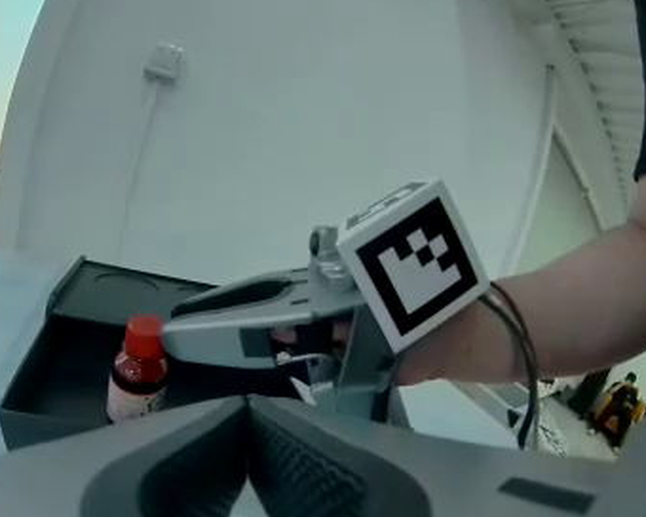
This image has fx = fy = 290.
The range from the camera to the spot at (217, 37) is 63 cm.
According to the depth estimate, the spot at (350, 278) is 17 cm from the camera.
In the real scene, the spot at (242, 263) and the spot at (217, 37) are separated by 67 cm, point to point.
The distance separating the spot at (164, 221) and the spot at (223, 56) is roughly 50 cm.
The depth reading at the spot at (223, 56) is 66 cm.
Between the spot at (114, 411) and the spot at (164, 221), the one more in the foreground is the spot at (114, 411).
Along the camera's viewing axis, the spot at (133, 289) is 30 cm out.
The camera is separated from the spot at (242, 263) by 85 cm.
